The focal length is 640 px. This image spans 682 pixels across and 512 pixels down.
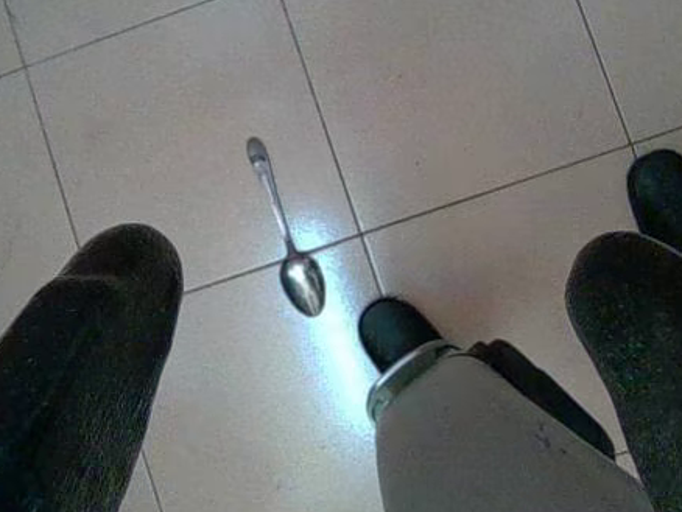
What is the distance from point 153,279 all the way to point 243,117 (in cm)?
58.3

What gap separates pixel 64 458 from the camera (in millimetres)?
62

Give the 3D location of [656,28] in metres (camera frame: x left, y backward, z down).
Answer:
(-0.317, -0.618, -0.229)

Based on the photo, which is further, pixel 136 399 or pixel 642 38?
pixel 642 38

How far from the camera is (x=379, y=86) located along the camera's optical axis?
2.096ft

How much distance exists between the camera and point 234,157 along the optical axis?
650mm

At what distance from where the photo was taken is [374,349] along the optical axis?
63.2 cm

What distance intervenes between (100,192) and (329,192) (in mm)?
244

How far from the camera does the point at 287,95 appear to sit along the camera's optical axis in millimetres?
644

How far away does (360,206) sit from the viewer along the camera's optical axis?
0.65 meters

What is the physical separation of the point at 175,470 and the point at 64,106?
0.41 metres

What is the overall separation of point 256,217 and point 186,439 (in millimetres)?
245

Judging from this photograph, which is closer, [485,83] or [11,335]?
[11,335]

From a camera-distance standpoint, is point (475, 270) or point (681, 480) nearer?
point (681, 480)

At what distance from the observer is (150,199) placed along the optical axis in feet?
2.16

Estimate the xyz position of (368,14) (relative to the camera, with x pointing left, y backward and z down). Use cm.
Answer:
(-2.8, -63.6, -25.1)

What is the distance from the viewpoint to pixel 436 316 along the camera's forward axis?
0.65m

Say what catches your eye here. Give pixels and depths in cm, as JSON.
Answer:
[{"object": "metal spoon", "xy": [299, 282], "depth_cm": 65.7}]
